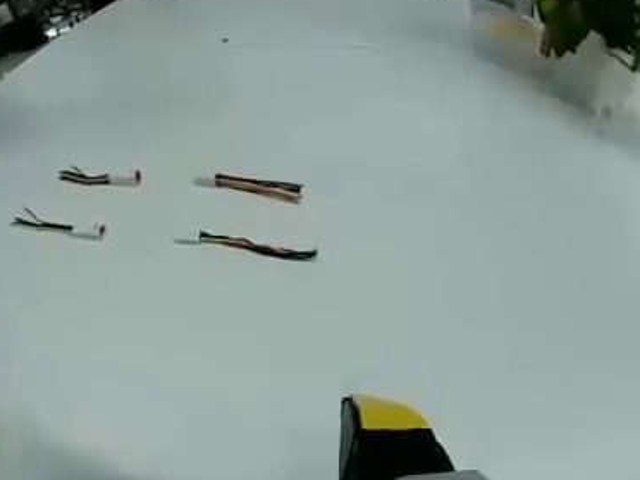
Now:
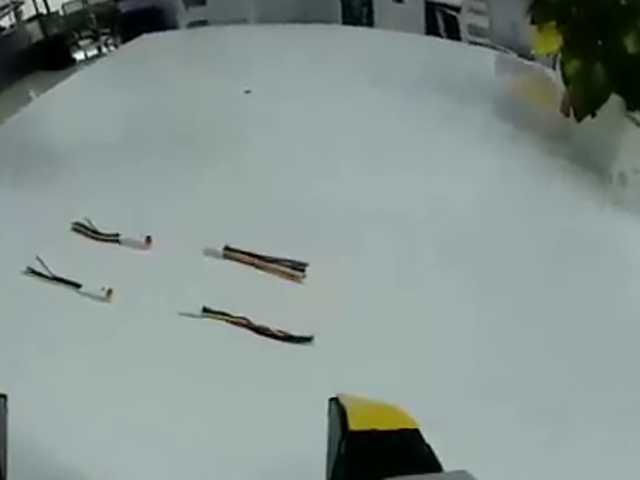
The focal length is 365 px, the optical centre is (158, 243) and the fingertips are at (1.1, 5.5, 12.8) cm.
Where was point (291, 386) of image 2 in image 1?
[298, 303]
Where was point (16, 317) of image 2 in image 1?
[7, 269]
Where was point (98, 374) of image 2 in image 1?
[96, 311]
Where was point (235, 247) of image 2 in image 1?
[226, 174]
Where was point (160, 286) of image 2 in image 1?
[154, 217]
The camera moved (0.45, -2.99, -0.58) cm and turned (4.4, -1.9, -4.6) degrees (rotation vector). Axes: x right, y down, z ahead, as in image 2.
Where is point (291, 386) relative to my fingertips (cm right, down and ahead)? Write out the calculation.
Same point in image 1: (298, 303)
Lens distortion: too large to triangulate
Depth ≈ 19.3 cm
Right of the camera ≈ 7.8 cm
Down from the camera ≈ 8.4 cm
Offset = (right, down, depth) - fingertips = (7.8, 8.4, 19.3) - (1.1, 5.5, 12.8) = (6.7, 2.9, 6.5) cm
Would closing now pinch that exact spot? no
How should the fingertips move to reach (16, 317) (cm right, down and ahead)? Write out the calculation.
Same point in image 1: (7, 269)
Lens distortion: too large to triangulate
Depth ≈ 28.4 cm
Right of the camera ≈ -11.9 cm
Down from the camera ≈ 6.2 cm
Offset = (right, down, depth) - fingertips = (-11.9, 6.2, 28.4) - (1.1, 5.5, 12.8) = (-13.0, 0.7, 15.6) cm
Would closing now pinch that exact spot? no
